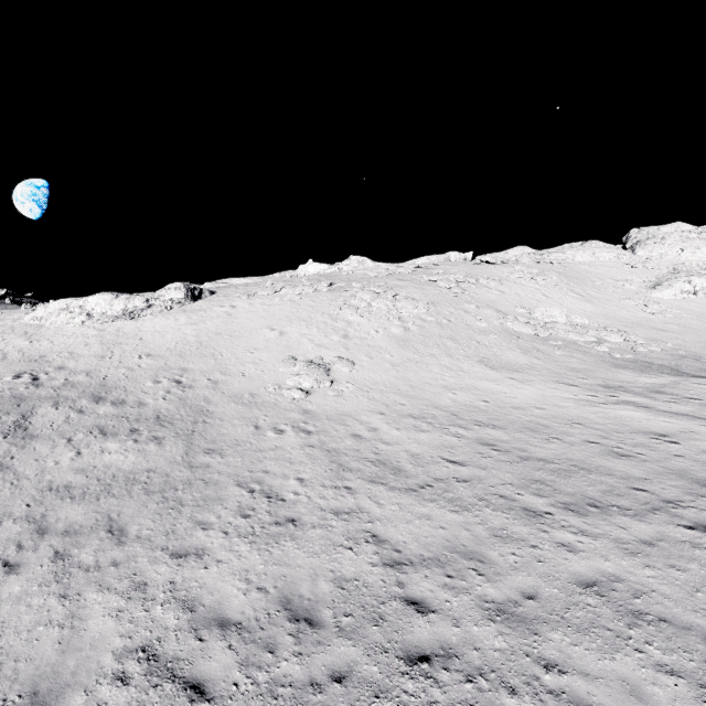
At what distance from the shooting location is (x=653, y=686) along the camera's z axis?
561cm

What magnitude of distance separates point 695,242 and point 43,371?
76.4m

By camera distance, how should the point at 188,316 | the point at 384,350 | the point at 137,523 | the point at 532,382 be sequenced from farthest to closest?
the point at 188,316
the point at 384,350
the point at 532,382
the point at 137,523

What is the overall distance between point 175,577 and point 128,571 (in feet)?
3.79

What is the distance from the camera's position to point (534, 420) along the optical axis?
15.5 metres

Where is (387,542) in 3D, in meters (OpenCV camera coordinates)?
(0.87, 4.75, 8.87)

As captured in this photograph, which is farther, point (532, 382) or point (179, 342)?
point (179, 342)

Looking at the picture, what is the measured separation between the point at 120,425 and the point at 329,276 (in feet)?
100

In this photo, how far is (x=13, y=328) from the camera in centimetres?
3067

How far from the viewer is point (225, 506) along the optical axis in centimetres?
1027

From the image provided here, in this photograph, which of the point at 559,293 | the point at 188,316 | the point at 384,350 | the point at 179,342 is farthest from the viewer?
the point at 559,293

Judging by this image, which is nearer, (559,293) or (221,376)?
(221,376)

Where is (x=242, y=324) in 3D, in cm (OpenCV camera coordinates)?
(-873, -222, 2781)

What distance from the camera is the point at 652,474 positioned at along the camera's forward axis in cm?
1133

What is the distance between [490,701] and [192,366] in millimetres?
20184

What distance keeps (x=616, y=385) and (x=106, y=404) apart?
85.7 ft

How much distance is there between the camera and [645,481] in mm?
11000

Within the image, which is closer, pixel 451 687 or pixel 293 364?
pixel 451 687

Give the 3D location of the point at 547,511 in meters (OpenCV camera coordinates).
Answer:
(5.42, 4.40, 9.82)

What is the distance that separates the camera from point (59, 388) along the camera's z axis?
1800cm

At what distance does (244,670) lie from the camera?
603cm

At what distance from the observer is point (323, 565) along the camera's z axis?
26.9 ft

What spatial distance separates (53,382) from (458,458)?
815 inches
